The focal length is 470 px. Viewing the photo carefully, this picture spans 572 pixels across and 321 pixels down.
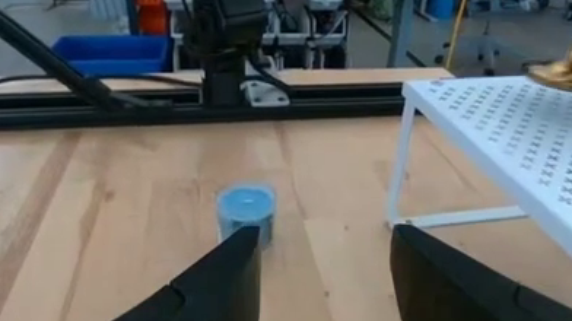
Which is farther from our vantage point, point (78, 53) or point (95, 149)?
point (78, 53)

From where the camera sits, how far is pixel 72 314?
12.97 inches

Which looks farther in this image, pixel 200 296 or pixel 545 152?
pixel 545 152

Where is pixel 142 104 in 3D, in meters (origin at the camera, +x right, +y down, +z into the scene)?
(-0.178, -0.069, 0.581)

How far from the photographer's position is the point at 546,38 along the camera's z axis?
12.193 ft

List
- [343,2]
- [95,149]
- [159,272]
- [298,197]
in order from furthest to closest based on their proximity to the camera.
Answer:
1. [343,2]
2. [95,149]
3. [298,197]
4. [159,272]

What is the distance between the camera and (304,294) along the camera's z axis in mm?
356

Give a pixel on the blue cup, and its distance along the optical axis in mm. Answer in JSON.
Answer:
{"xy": [245, 207], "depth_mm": 388}

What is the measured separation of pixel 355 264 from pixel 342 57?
1.989m

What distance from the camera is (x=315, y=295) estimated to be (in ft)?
1.165

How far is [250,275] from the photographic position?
86 mm

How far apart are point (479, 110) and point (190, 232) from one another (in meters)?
0.253

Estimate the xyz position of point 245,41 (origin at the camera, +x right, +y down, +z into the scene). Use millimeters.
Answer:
(-48, -141, 559)

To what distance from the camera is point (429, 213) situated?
1.471ft

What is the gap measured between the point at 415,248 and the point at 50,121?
0.573 meters

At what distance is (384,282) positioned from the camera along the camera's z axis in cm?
37.0

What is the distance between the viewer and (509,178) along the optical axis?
0.255m

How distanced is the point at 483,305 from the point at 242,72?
0.547 meters
